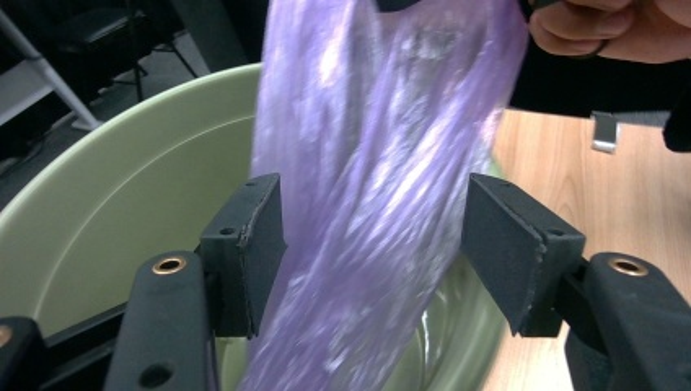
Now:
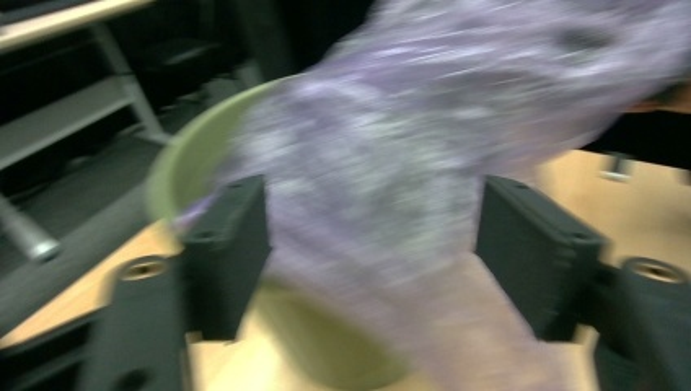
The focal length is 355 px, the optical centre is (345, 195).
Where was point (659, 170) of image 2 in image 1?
[648, 133]
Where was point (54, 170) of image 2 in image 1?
out of view
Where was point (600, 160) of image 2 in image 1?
[583, 128]
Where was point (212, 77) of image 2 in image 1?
[148, 50]
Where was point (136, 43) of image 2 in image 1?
[46, 17]
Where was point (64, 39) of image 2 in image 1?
out of view
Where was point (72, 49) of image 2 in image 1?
out of view
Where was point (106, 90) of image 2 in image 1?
[21, 78]
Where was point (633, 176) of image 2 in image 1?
[620, 145]
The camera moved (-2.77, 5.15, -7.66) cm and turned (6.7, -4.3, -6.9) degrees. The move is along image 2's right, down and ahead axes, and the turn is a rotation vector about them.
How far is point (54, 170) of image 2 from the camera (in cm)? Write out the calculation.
In image 1: out of view, so can't triangulate
Depth ≈ 179.0 cm
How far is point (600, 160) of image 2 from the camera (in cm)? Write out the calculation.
In image 1: (583, 128)
Lens distortion: small
Without the rotation = (583, 128) rotated by (-6.7, 4.3, 6.9) degrees = (625, 199)
Disparity in y = 199 - 160 = 39 px
Pixels from centre = 199 - 195 = 4 px
Depth = (focal length · move down - pixels from centre · move ahead) / disparity = (355 · 5.15 - 4 · (-7.66)) / 39 = (1828.25 - (-30.64)) / 39 = 1858.89 / 39 = 47.7 cm
